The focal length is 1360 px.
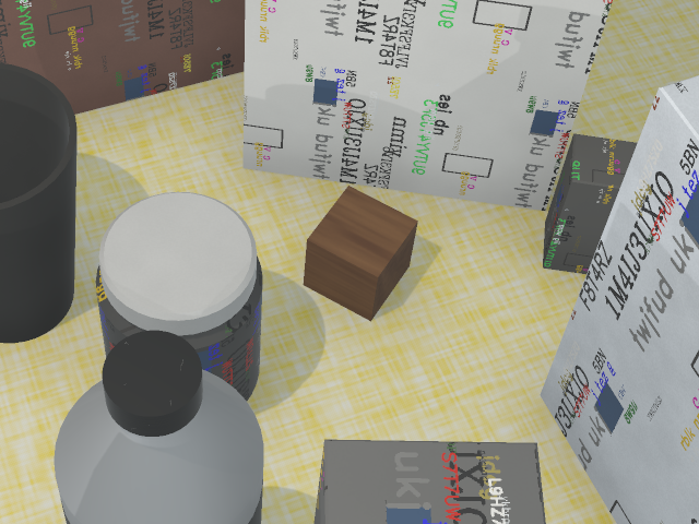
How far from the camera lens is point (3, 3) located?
61.4cm

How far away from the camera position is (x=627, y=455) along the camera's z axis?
0.554 metres

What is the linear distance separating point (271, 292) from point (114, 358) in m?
0.231

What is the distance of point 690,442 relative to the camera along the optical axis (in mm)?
502

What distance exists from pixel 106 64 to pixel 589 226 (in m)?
0.248

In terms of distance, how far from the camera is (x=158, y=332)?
16.46 inches

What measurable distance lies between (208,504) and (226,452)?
18 millimetres

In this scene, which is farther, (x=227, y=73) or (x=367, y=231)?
(x=227, y=73)

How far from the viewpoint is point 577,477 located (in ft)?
1.958

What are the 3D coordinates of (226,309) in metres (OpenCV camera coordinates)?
(-0.048, 0.018, 0.526)

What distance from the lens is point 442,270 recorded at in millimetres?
654

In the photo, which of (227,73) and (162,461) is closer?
(162,461)

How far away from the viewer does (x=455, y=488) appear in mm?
396

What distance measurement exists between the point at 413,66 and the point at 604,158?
0.095 metres

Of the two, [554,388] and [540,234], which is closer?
[554,388]

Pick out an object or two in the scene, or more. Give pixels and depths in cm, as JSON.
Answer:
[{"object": "jar", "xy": [185, 282], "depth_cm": 52.7}, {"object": "bottle", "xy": [160, 442], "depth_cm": 41.9}, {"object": "block", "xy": [359, 252], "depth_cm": 61.1}]

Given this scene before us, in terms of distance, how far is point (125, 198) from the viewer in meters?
0.665

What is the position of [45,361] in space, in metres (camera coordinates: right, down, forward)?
(-0.137, 0.045, 0.610)
